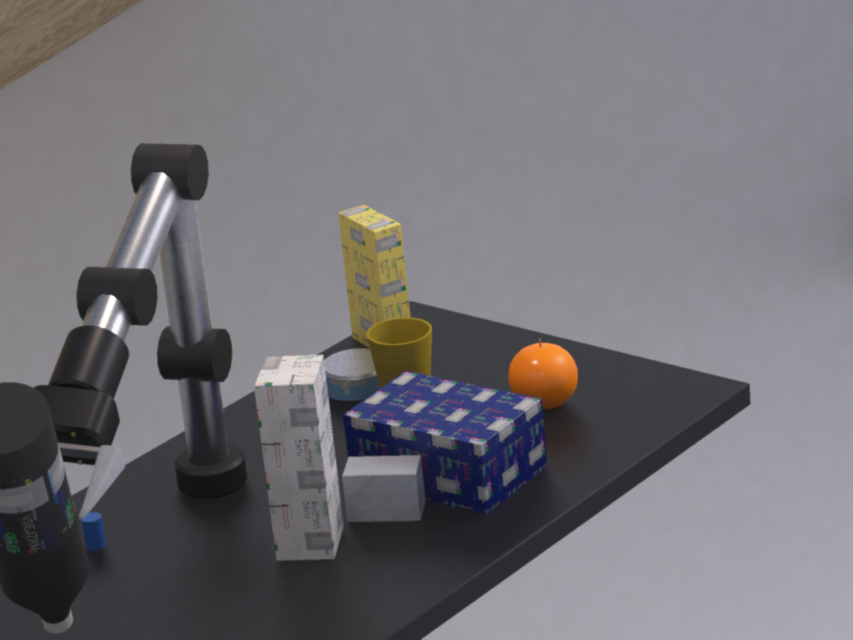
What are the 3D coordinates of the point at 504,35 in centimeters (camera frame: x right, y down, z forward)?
(21.3, -78.0, 737.6)

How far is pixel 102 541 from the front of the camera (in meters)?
2.906

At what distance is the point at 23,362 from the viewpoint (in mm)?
5661

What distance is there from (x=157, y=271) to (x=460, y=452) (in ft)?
10.629

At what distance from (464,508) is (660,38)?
14.621 feet

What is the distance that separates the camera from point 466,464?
2885 millimetres

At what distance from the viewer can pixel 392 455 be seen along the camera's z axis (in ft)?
9.656

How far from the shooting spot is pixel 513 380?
3.098m

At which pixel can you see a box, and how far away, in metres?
[372,269], 3.251 metres

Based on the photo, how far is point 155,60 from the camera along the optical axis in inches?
293.24

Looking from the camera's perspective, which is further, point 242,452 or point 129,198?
point 129,198

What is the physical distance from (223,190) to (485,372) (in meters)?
3.319

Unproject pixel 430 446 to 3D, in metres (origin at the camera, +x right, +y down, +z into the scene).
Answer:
(0.004, 0.137, 2.906)

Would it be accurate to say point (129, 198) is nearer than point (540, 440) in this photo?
No

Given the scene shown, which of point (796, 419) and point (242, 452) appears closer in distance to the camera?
point (242, 452)

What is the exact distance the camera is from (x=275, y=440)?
2787 millimetres

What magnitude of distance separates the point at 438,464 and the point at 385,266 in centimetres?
40.2

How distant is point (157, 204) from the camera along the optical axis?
2823 millimetres
